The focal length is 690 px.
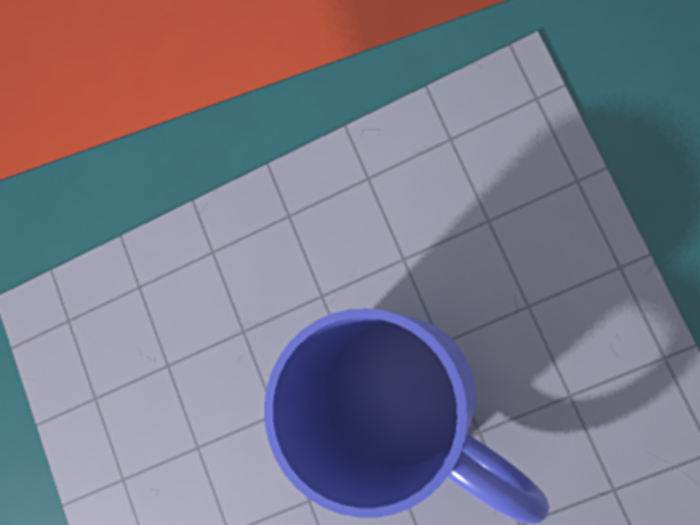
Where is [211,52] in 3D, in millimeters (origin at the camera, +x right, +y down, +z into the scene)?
(-249, -378, 1251)

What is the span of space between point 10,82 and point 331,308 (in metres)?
1.265

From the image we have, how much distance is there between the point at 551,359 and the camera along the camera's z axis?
0.288m

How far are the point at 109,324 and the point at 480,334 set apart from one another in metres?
0.176

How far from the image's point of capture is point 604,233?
0.289m

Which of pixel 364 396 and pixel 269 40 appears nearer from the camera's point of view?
pixel 364 396

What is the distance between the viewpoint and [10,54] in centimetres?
134.2

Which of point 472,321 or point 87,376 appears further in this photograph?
point 87,376

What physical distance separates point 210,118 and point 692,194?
8.63 inches

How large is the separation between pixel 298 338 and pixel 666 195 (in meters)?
0.168

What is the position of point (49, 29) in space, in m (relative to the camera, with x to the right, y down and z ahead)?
(-0.573, -0.446, 1.329)

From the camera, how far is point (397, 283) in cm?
30.5

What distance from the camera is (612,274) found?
28.6 cm

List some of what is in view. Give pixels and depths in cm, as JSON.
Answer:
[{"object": "mug", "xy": [384, 420], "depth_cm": 29.6}]

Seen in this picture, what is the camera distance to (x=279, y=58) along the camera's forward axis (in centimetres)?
122.2

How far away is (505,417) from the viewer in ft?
0.949

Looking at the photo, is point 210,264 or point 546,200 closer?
point 546,200

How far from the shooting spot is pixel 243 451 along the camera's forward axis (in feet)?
1.023
